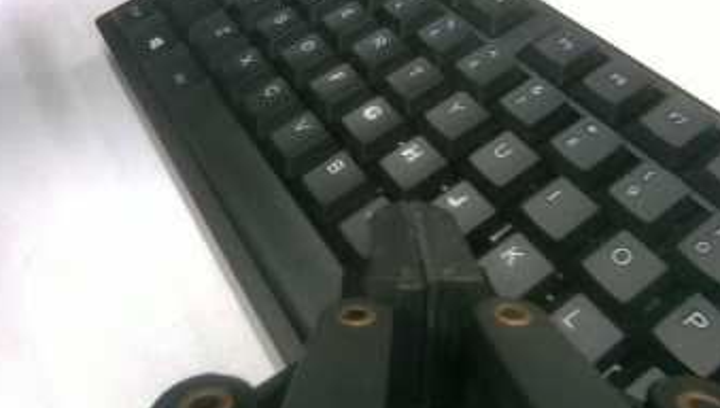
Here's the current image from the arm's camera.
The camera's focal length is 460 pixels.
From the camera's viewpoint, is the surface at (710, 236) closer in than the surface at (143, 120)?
yes

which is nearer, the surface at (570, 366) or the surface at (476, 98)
the surface at (570, 366)

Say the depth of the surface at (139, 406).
~0.119 metres

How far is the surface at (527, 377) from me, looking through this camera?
~0.055 metres

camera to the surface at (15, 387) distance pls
~0.127 metres

